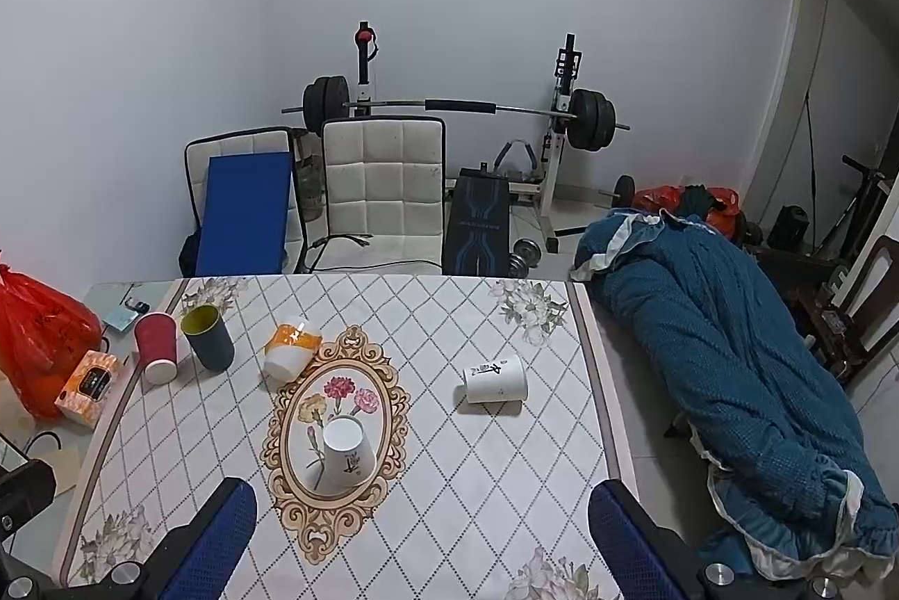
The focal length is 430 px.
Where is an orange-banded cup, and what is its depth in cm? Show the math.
Location: (290, 351)
Endpoints: (272, 377), (307, 323)
Size in the image = √((307 − 272)² + (377 − 323)²) = 64 px
Actual size ≈ 11.7 cm
Distance from the camera = focal length × actual size ÷ size in the image = 430 × 11.7 ÷ 64 = 78.6 cm
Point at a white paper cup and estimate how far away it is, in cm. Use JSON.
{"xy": [344, 454], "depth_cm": 56.1}
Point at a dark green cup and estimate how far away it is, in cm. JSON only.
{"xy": [207, 329], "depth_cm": 66.6}
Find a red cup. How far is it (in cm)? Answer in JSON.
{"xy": [157, 347], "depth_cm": 71.3}
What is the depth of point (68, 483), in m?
0.579
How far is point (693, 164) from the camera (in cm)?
210.4
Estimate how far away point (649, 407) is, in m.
1.485
